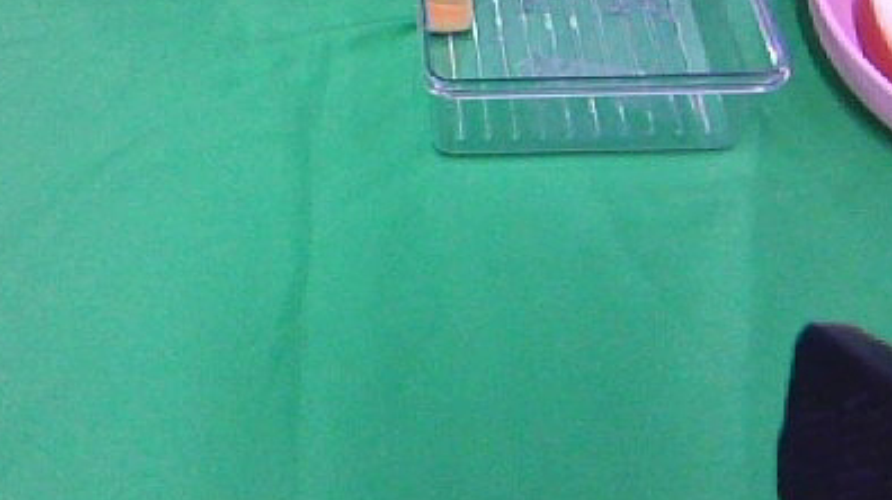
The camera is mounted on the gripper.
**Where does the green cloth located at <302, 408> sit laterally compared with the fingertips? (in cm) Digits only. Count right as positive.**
-1.0

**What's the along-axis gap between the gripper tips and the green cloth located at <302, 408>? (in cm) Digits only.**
22.0

